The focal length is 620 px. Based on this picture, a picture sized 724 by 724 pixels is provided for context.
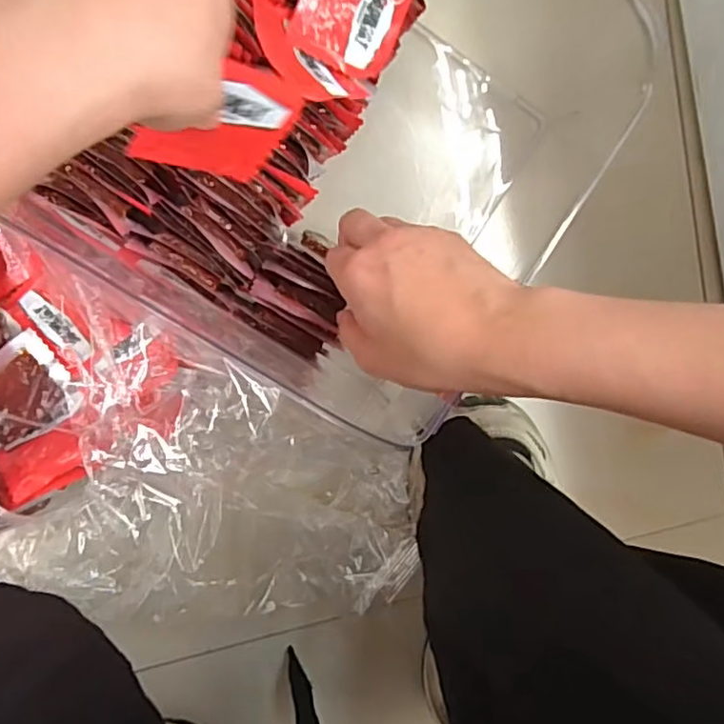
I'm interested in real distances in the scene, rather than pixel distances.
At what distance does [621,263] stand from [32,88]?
472 mm

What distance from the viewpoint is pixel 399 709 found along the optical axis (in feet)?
1.650

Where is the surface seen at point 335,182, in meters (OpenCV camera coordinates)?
(-0.019, -0.129, 0.433)

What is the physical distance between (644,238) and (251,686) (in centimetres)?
46.7

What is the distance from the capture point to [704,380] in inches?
9.00

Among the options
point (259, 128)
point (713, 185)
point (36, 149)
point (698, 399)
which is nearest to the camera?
point (36, 149)

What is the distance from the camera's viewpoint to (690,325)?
240 mm

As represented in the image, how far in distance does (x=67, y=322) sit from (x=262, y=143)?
194mm

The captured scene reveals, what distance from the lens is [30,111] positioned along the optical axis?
136 millimetres

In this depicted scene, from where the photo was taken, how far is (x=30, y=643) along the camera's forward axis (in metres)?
0.353

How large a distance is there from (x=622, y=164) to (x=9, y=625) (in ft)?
1.713

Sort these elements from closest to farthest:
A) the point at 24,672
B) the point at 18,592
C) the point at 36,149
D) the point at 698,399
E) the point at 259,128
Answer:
the point at 36,149 → the point at 698,399 → the point at 259,128 → the point at 24,672 → the point at 18,592

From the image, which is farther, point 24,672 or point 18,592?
point 18,592

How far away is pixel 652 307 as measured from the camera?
0.249 metres

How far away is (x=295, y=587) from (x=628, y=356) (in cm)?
30.5

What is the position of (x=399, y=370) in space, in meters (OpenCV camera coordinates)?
(0.017, 0.003, 0.294)

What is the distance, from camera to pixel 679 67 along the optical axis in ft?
1.465

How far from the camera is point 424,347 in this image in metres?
0.284

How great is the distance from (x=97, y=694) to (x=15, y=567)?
0.107 meters

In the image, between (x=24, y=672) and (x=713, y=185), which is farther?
(x=713, y=185)

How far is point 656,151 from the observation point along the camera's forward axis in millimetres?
476

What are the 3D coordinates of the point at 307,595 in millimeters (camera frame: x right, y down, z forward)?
(-41, 165, 455)

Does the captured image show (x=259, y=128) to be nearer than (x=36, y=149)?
No
